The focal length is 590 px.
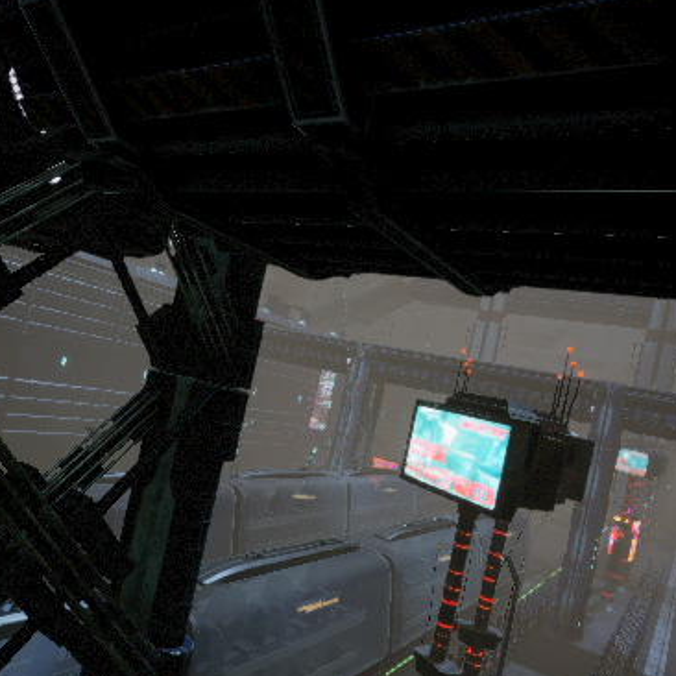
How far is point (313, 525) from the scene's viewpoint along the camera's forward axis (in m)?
28.5

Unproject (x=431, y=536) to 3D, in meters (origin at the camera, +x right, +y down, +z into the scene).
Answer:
(3.84, 8.36, 24.65)

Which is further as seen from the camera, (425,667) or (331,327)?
(331,327)

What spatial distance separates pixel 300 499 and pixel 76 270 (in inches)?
770

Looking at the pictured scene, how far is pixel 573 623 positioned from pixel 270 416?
95.1 ft

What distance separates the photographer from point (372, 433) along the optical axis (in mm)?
37469

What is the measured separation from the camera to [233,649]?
1194 centimetres

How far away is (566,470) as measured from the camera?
11.9 meters

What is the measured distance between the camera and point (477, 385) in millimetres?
32026

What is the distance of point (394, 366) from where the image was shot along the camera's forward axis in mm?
34657

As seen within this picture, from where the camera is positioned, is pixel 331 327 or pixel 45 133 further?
pixel 331 327

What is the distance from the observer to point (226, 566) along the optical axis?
39.5ft

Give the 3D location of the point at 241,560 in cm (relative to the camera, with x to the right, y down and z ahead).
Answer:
(-212, 484, 1248)

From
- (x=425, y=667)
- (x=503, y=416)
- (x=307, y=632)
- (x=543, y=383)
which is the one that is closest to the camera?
(x=503, y=416)

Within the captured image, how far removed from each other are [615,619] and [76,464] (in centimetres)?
3586

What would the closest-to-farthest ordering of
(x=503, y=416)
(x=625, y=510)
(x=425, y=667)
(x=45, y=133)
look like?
(x=45, y=133)
(x=503, y=416)
(x=425, y=667)
(x=625, y=510)

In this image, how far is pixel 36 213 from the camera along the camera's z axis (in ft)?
14.8

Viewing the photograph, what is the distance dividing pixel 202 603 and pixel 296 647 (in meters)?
8.25

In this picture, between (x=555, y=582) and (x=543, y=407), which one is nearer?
(x=543, y=407)

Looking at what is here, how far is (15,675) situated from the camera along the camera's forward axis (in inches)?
359

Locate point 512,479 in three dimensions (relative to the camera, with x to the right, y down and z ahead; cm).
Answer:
(259, 214, 894)

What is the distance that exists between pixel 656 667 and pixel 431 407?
2437 centimetres

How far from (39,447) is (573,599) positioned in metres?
29.1
